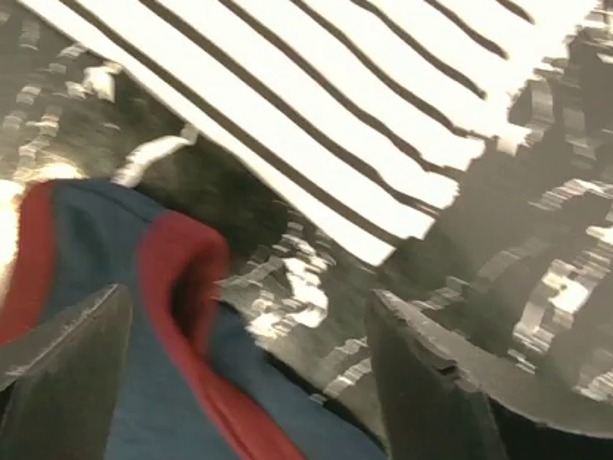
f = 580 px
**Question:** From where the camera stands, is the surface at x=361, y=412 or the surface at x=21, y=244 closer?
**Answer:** The surface at x=21, y=244.

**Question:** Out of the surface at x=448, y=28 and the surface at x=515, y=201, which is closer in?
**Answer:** The surface at x=448, y=28.

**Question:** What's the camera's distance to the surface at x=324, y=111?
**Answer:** 9.1 inches.

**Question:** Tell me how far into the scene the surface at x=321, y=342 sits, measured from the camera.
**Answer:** 10.5 inches.

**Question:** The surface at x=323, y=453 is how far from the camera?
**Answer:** 10.6 inches.

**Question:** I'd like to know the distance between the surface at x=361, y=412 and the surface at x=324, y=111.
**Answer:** 5.5 inches.

